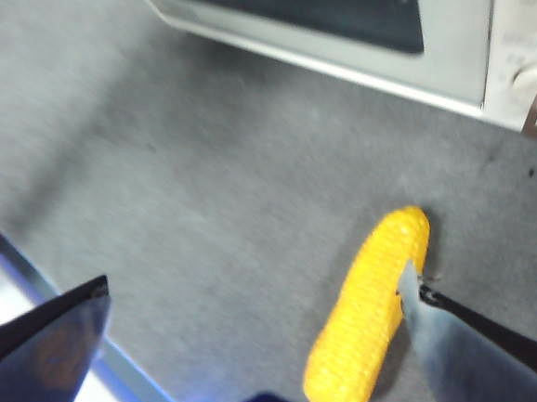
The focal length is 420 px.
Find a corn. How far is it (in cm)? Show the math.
Position in the image: (347, 356)
Endpoints: (339, 299), (398, 323)
Apparent size = √((398 − 339)² + (323 − 299)²) = 64 px
True size ≈ 3.6 cm
Depth = focal length × true size ÷ apparent size = 420 × 3.6 ÷ 64 = 23.6 cm
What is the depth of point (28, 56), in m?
0.504
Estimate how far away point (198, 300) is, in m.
0.319
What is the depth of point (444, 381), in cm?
10.4
